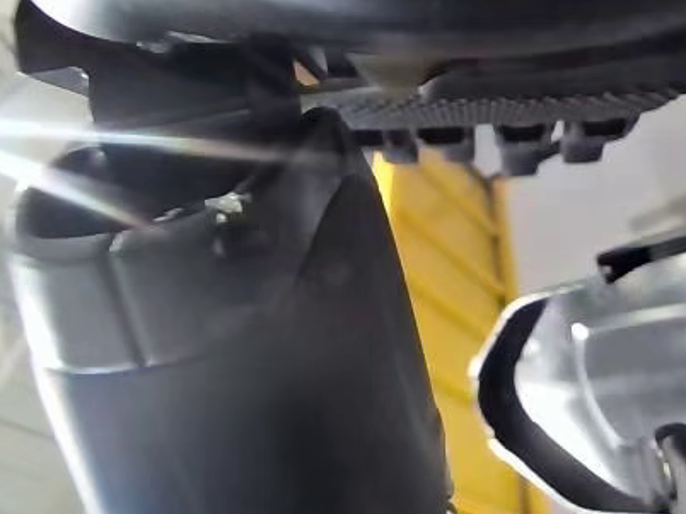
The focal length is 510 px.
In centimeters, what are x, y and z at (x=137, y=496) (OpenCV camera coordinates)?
(-2.4, 2.9, 7.1)

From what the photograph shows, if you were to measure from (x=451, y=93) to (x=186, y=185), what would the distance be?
0.036m

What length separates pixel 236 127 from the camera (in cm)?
6.3

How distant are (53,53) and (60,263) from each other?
0.092ft

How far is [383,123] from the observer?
0.270 ft

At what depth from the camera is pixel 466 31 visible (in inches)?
2.00

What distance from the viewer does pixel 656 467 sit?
0.157m

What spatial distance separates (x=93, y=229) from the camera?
65mm

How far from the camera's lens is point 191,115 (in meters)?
0.064

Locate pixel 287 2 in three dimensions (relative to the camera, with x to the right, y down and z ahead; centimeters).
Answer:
(-0.5, -2.5, 5.0)

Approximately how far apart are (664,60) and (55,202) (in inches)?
2.98

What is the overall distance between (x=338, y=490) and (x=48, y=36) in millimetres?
68

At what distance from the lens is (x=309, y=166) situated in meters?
0.063

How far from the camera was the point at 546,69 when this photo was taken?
61 millimetres

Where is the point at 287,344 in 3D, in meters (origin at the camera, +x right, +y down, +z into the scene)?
(-0.006, 0.010, 0.064)

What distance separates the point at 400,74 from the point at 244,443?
48 mm

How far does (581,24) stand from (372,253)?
40 millimetres

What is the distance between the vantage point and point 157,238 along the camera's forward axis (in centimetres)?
5.8

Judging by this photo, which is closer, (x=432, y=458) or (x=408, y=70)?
(x=408, y=70)
